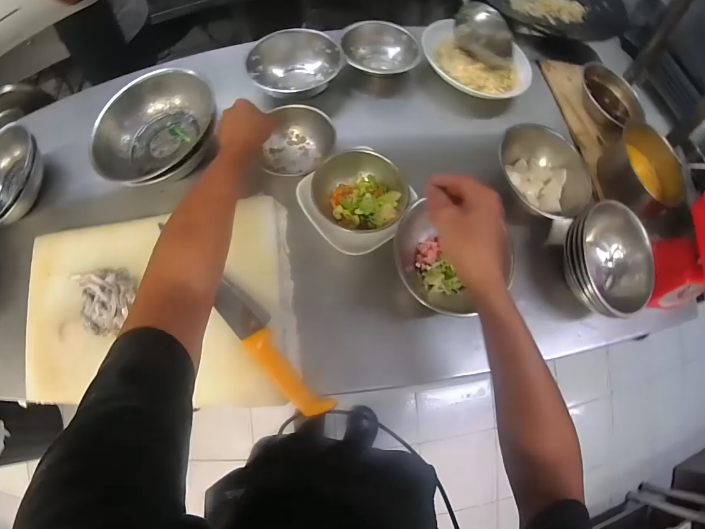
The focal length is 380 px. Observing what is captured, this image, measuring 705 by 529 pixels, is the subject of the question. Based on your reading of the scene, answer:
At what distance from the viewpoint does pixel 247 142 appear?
1.517 ft

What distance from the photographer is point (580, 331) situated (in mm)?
541

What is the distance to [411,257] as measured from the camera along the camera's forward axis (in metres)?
0.55

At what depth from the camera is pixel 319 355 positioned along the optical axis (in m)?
0.56

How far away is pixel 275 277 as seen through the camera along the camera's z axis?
20.99 inches

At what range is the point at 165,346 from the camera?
0.778 feet

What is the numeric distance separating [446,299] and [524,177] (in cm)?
25.1

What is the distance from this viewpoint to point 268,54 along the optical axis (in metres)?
0.60

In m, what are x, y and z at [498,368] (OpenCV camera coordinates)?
(0.145, 0.098, 0.346)

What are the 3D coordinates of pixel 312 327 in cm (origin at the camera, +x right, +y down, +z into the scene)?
(-5.8, 9.3, 56.5)

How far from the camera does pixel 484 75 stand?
0.61 metres

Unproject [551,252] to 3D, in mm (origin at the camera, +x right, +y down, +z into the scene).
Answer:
(355, -26, 614)

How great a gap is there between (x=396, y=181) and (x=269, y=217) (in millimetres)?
194

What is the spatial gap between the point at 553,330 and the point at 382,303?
0.28 m

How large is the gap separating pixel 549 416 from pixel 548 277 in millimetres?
346

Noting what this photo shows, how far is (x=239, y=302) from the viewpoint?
47.5 centimetres
